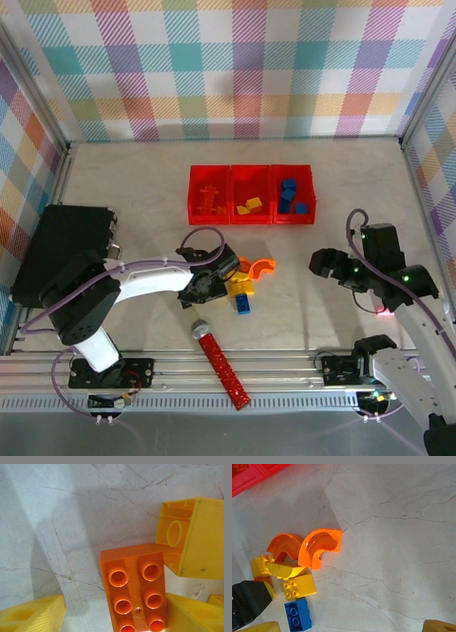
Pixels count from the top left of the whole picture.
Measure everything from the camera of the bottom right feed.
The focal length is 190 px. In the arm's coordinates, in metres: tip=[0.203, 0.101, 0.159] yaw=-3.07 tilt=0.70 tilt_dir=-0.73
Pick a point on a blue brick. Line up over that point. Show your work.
Blue brick: at (297, 616)
Spot straight below the gripper: (415, 591)
Error right in the picture: about -0.180 m
Error up in the picture: about -0.048 m
Picture right, in the arm's axes = (cos(yaw), sin(yaw)) = (cos(-3.07), sin(-3.07)) = (-0.997, -0.072)
Picture up, in the arm's axes = (-sin(yaw), cos(yaw)) = (0.072, -0.997)
Move = error right * picture right + error up * picture up = -0.180 * (-0.997, -0.072) + (-0.048) * (0.072, -0.997) = (0.176, 0.061) m
Goal = tip + move = (0.203, 0.101) + (0.176, 0.061) = (0.379, 0.162) m
Length of the move = sqrt(0.176^2 + 0.061^2) = 0.186 m
Lined up before the move (within 0.02 m)? 0.186 >= 0.02, so no
